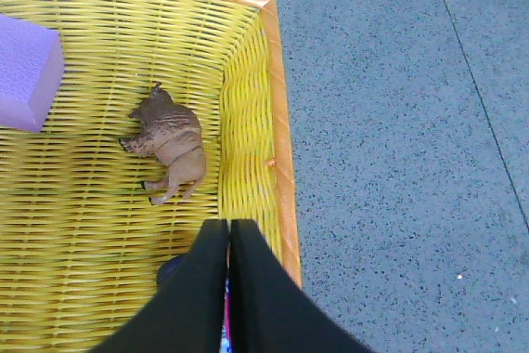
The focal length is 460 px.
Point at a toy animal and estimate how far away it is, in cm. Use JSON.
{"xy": [167, 144], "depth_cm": 34.7}
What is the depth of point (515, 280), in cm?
38.0
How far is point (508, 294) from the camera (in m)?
0.373
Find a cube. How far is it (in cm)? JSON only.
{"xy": [1, 70], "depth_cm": 31.1}
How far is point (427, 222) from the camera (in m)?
0.389
